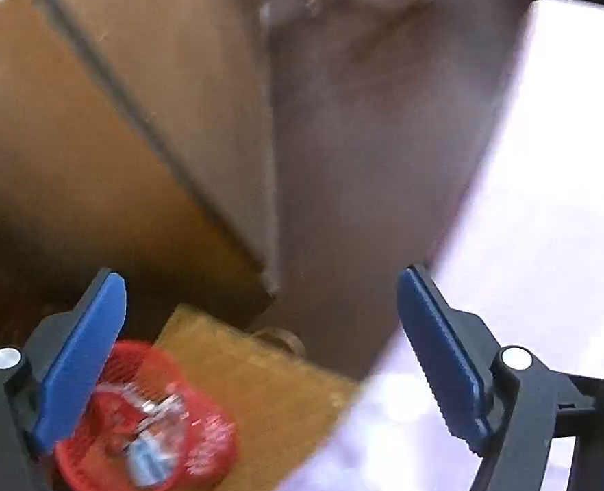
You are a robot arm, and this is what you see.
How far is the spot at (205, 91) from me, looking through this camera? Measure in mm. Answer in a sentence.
Measured from the camera, the spot at (205, 91) is 658 millimetres away.
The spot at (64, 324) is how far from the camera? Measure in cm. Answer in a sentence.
The spot at (64, 324) has a depth from the camera of 9 centimetres.
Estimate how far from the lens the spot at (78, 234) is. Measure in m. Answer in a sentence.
From the viewpoint of this photo, the spot at (78, 234) is 0.62 metres away.
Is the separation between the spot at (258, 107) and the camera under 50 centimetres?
No
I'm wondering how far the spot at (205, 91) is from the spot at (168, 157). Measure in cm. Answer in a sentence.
The vector from the spot at (168, 157) to the spot at (205, 91) has a length of 21 centimetres.
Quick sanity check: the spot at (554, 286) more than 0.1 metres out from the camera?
Yes
